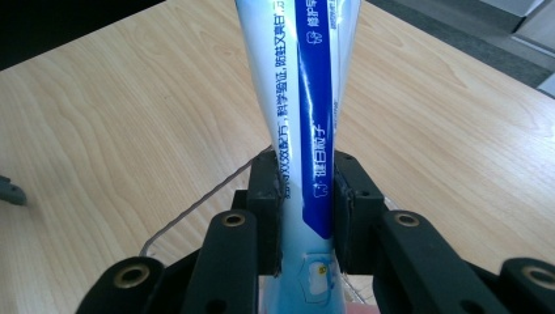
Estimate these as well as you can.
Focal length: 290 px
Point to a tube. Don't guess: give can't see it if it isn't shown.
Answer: (308,104)
